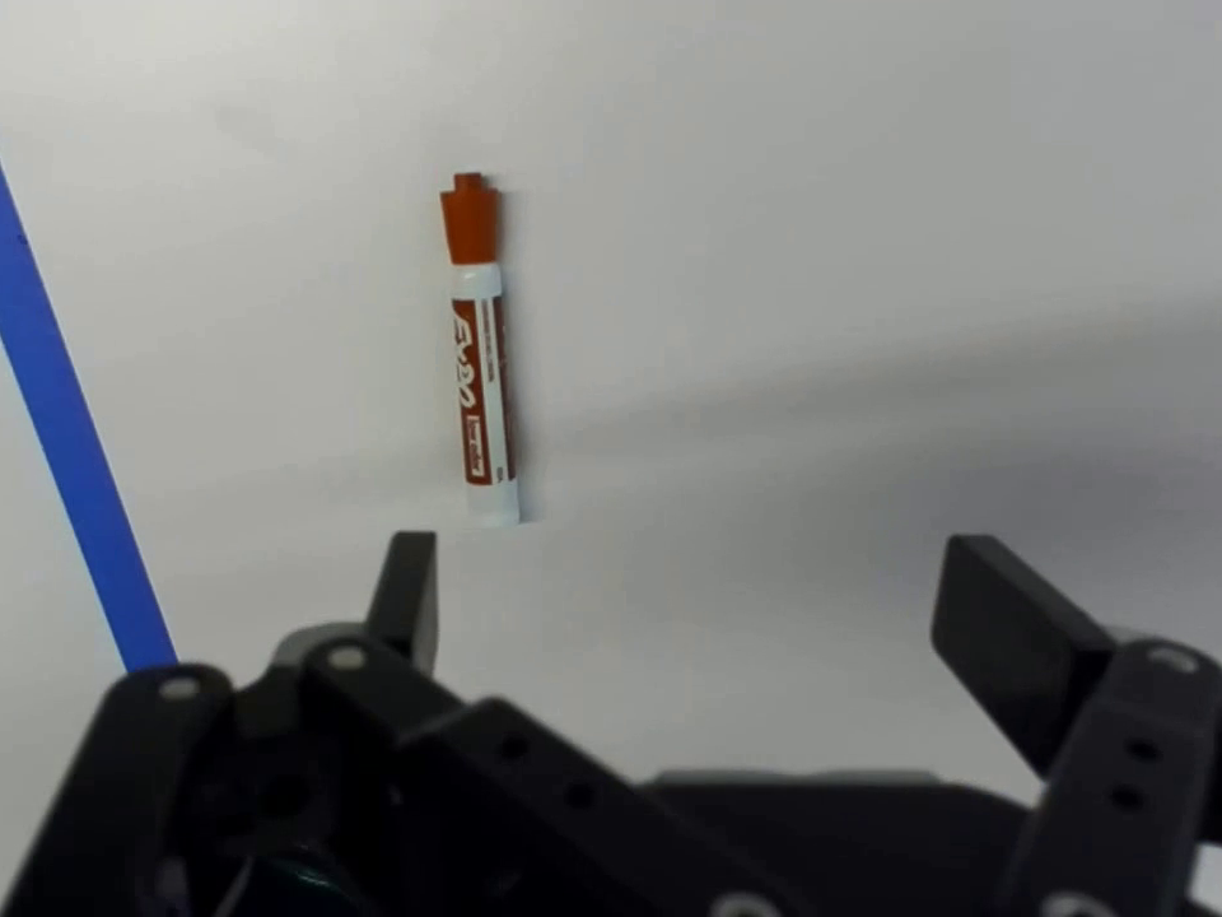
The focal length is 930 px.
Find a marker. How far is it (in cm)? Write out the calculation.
Position in the image: (470, 201)
Opposite edges: (467, 173), (491, 525)
Span in the image = sqrt((491 - 467)^2 + (525 - 173)^2) = 353 px
True span ≈ 12.2 cm
Distance = focal length * true span / span in the image = 930 * 12.2 / 353 = 32.1 cm
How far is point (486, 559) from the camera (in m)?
0.351
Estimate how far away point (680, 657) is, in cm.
35.6
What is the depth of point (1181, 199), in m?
0.282
